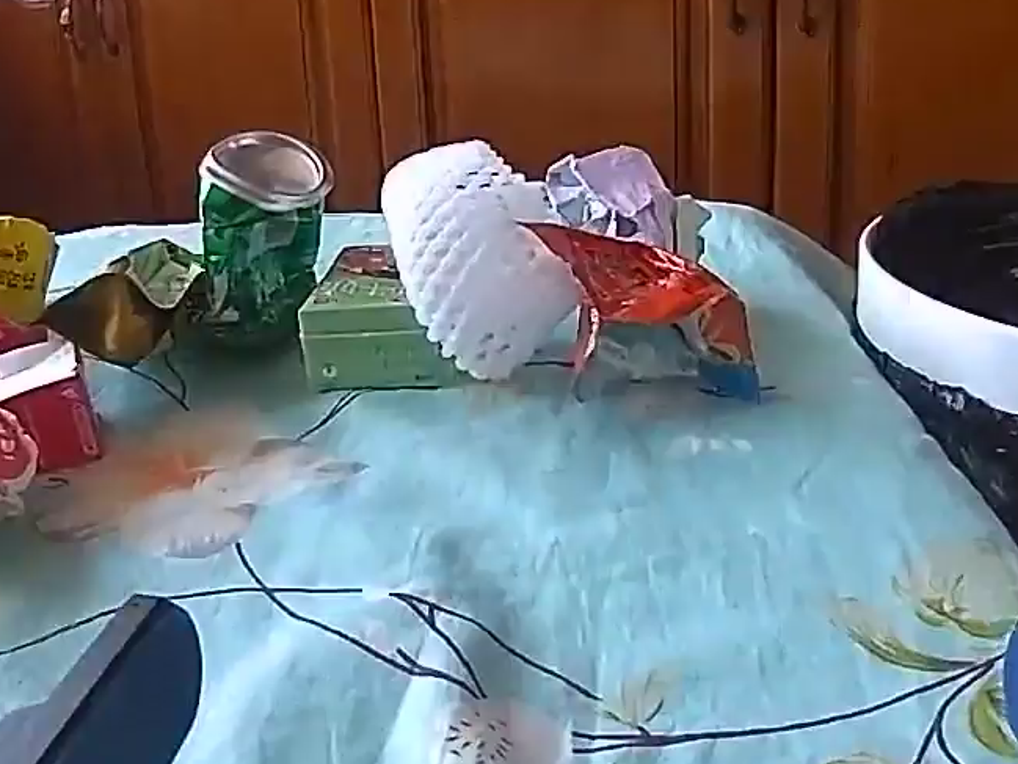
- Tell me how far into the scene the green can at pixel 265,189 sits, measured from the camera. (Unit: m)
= 0.350
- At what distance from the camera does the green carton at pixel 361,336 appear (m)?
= 0.335
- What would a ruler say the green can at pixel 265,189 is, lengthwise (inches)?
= 3.5
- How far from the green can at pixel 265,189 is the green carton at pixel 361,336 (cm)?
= 7.2
